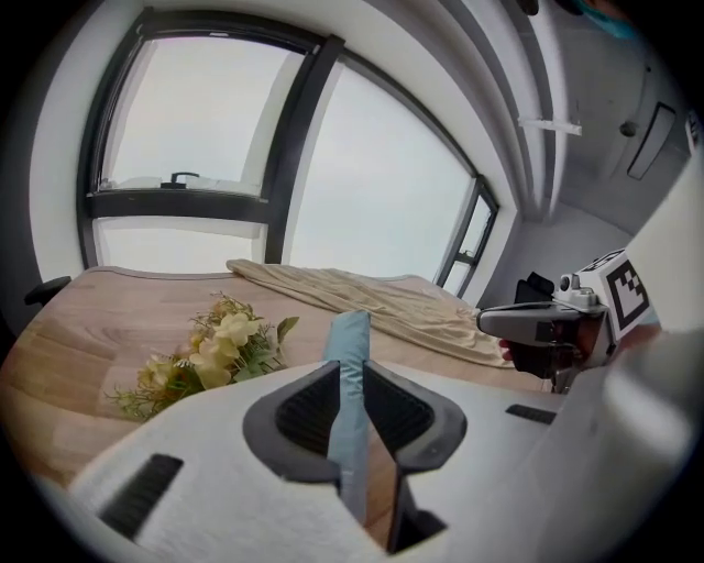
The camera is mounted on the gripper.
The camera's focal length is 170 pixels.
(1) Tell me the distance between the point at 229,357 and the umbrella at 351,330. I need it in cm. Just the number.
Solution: 15.2
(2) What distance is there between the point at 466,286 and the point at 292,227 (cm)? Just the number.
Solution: 254.7
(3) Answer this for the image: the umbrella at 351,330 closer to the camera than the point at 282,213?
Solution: yes
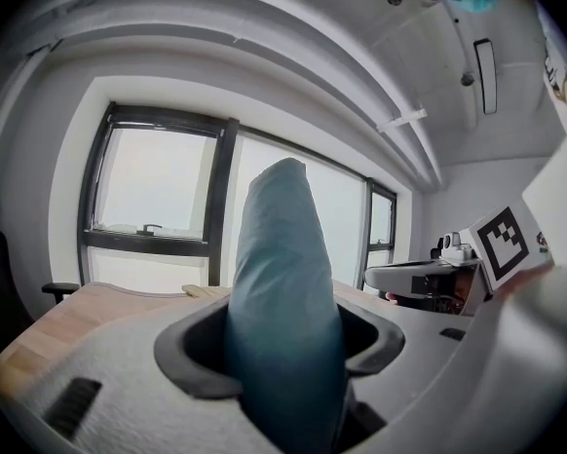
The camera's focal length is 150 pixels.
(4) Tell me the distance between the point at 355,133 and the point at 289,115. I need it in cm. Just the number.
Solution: 70.2
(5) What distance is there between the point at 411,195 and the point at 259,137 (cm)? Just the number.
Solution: 249.5
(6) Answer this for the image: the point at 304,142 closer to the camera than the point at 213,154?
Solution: no
